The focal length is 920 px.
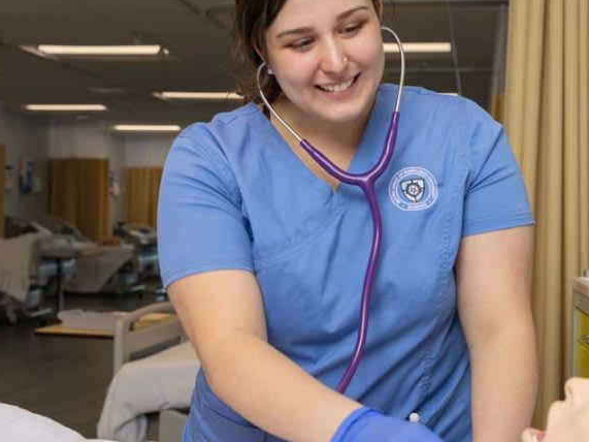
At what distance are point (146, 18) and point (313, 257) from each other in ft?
16.0

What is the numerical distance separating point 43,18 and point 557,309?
4334 mm

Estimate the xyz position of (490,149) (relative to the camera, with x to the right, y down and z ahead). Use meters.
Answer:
(0.26, -0.10, 1.22)

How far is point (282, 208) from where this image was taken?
119 centimetres

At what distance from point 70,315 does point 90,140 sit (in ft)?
33.7

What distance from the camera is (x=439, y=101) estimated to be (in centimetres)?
126

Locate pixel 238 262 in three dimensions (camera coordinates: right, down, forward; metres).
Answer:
(-0.07, 0.05, 1.09)

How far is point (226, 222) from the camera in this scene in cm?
112

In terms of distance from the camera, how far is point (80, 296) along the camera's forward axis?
9.98 m

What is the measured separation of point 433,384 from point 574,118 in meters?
1.50

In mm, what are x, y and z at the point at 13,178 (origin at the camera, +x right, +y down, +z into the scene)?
(-3432, -526, 11496)

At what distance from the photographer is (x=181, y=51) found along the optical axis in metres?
6.87

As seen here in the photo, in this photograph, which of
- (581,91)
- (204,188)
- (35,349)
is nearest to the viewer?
(204,188)

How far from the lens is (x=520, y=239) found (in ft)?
3.90

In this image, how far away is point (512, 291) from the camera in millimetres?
1179

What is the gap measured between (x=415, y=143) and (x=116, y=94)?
337 inches

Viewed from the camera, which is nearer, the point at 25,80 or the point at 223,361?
the point at 223,361

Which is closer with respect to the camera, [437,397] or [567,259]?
[437,397]

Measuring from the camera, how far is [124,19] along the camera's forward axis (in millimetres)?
5816

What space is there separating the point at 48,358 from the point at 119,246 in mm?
4051

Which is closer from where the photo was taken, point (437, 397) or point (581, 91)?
point (437, 397)

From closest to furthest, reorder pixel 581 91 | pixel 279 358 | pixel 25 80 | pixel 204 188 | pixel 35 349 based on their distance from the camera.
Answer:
pixel 279 358 < pixel 204 188 < pixel 581 91 < pixel 35 349 < pixel 25 80

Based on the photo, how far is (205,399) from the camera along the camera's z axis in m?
1.25
